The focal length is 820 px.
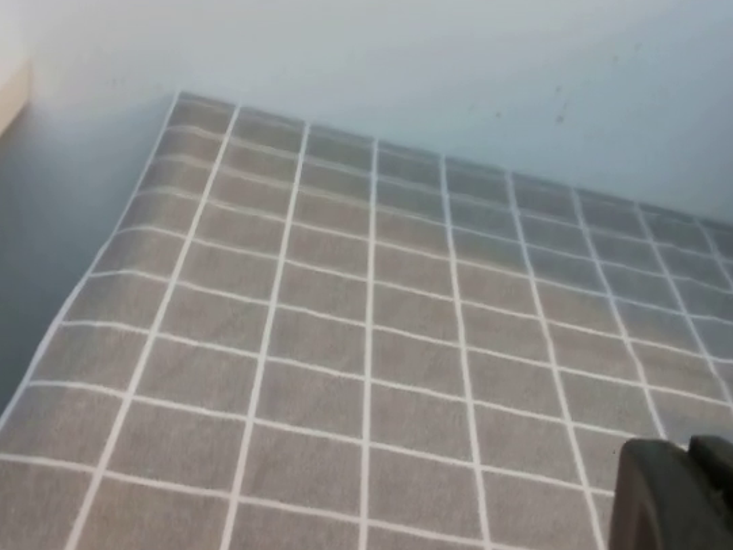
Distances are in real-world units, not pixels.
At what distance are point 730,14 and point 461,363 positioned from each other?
31.7cm

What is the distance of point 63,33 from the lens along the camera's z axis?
0.539 m

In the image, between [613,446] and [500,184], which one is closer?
[613,446]

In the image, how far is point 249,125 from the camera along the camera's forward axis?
554mm

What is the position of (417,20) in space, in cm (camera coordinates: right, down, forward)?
(3.4, -16.6, 54.1)

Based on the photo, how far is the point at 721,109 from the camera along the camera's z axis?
58.1cm

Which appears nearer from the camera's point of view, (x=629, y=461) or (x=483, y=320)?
(x=629, y=461)

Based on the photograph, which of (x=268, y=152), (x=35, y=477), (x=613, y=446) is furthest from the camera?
(x=268, y=152)

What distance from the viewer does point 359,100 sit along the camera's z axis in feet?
1.877

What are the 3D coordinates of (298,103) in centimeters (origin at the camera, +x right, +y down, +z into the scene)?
(-4.7, -11.9, 57.2)

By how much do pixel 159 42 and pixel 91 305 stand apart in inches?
9.62

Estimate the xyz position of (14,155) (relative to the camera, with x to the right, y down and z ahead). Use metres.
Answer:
(-0.252, -0.086, 0.589)

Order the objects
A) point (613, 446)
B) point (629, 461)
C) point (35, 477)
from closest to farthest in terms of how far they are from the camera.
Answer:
point (629, 461)
point (35, 477)
point (613, 446)

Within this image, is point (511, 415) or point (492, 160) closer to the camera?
point (511, 415)

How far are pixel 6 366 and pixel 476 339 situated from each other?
18.53 inches

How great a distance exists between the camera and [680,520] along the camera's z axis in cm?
8.6

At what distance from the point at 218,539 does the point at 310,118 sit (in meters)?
0.359

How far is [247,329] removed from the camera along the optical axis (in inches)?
14.98

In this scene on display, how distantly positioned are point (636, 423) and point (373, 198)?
0.212m

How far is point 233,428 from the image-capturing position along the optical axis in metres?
0.327

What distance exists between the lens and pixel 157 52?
21.59 inches

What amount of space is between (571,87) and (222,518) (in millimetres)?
401

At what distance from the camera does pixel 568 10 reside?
0.538 metres
